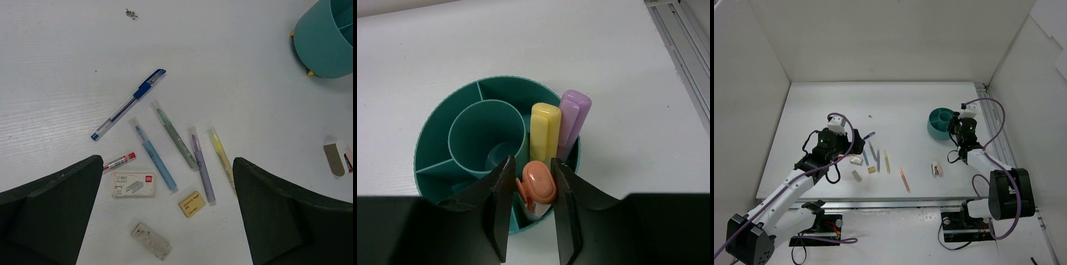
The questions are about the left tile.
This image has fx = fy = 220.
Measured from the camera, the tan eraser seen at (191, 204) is 29.7 cm away.
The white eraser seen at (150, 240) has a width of 2.3 cm.
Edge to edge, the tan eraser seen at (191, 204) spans 3.4 cm.
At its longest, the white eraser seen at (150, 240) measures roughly 5.6 cm.
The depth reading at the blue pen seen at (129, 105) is 30.9 cm.
